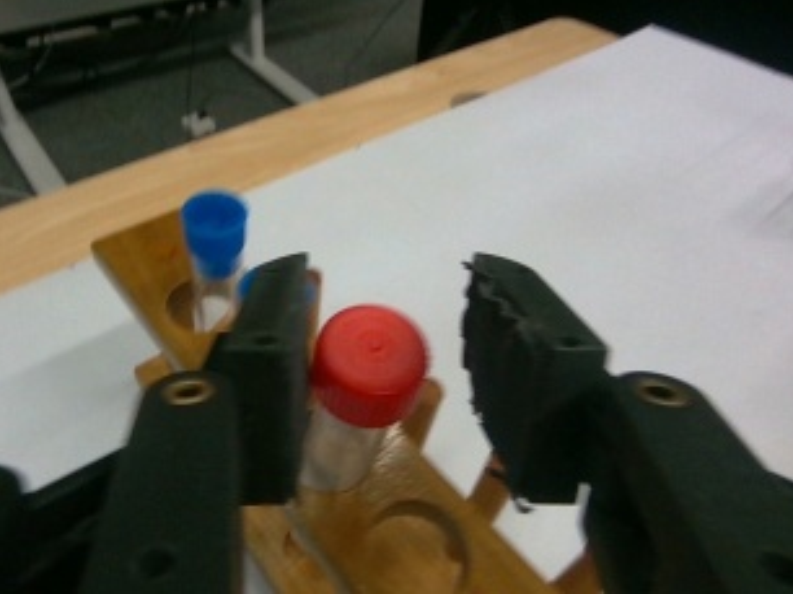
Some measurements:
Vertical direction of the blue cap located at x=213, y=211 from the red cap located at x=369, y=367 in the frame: up
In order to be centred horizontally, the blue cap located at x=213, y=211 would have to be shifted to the right.
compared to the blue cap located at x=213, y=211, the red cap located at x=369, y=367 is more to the right in this shot.
